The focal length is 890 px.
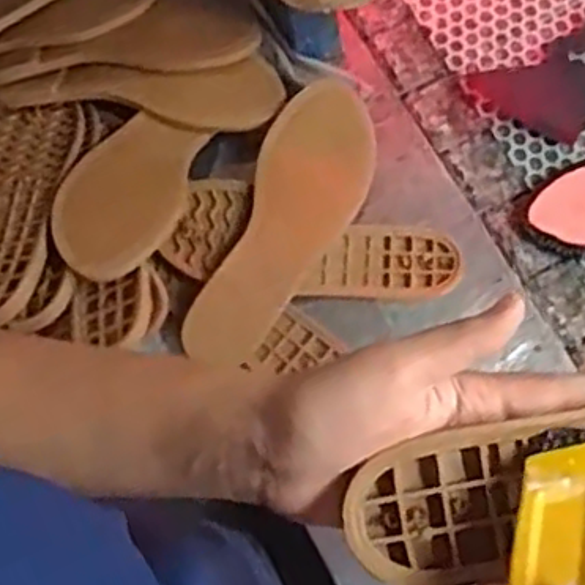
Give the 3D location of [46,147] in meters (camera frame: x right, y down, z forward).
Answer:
(-0.193, -0.114, 0.717)

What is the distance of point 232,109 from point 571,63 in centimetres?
30.0

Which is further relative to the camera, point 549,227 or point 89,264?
point 549,227

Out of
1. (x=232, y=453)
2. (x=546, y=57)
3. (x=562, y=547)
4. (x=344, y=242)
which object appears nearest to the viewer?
(x=562, y=547)

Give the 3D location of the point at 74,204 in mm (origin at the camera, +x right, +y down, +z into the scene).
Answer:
(-157, -64, 657)

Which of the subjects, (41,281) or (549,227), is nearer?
(41,281)

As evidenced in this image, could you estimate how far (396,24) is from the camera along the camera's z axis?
797mm

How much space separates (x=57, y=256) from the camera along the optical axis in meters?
0.63

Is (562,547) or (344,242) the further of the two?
(344,242)

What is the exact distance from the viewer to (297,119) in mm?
708

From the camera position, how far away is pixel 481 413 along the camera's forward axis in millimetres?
336

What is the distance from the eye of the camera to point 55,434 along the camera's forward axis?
357mm

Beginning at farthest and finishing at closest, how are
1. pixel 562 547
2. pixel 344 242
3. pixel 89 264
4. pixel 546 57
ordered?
pixel 546 57 > pixel 344 242 > pixel 89 264 > pixel 562 547

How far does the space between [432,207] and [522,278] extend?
0.298 ft

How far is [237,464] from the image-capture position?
1.128 ft

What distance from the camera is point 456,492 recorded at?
33.4 cm

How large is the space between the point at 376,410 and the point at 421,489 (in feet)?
0.14

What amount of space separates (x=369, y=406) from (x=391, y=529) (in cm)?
5.4

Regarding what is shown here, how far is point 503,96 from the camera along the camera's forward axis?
30.02 inches

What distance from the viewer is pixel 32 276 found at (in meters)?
0.64

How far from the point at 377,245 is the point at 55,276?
0.24 m

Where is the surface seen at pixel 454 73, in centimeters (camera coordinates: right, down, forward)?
(14.2, -19.2, 77.5)

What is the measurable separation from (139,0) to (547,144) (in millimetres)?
365
